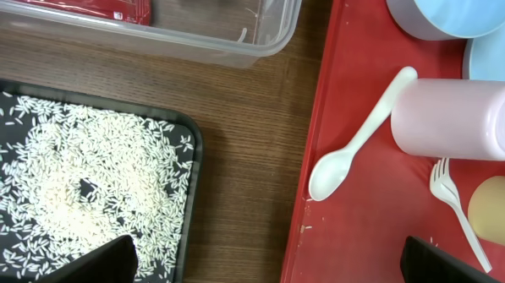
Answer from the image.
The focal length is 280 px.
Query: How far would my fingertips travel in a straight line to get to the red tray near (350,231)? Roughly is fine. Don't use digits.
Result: twenty-one centimetres
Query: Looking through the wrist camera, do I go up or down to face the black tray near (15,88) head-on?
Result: up
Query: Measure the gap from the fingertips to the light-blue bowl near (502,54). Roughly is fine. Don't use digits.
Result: thirty-four centimetres
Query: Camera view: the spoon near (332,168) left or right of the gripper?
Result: right
